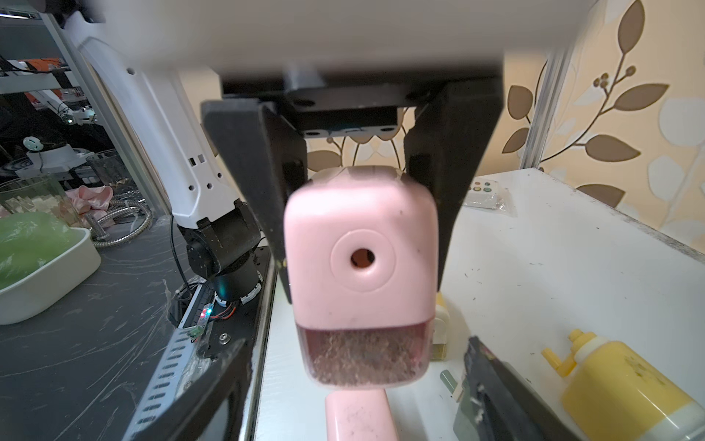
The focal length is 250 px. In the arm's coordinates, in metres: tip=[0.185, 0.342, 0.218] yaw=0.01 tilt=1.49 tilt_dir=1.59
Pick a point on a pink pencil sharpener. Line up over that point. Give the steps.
Pink pencil sharpener: pixel (361, 221)
Spot straight below the gripper: (360, 357)
Error right in the image ≈ 0.004 m
Error up in the image ≈ 0.011 m
Image right, in the arm's axes = (cos(yaw), sin(yaw)) = (cos(0.01), sin(0.01)) = (1.000, 0.010)
Image up, in the arm's axes = (-sin(yaw), cos(yaw)) = (-0.010, 1.000)
Move = error right × image right + error up × image up = 0.004 × (1.000, 0.010) + 0.011 × (-0.010, 1.000) = (0.004, 0.011) m
Goal = tip + move = (0.185, 0.342) + (0.004, 0.011) = (0.189, 0.353) m
Distance to move = √(0.004² + 0.011²) = 0.012 m
Already lined up (within 0.02 m)? 0.012 < 0.02, so yes
